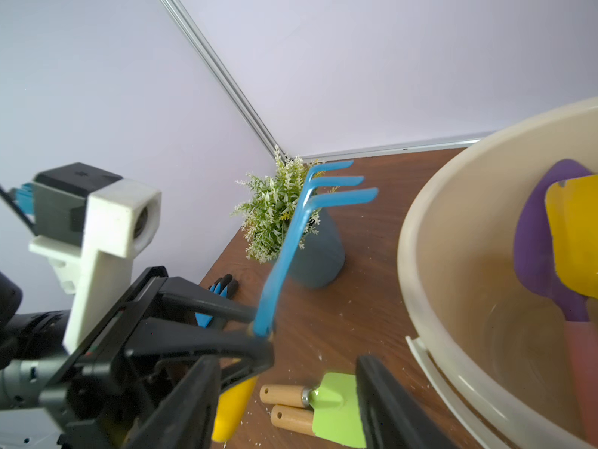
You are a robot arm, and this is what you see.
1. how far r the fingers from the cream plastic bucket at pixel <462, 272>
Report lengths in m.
0.214 metres
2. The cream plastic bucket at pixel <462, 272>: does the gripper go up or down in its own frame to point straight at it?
down
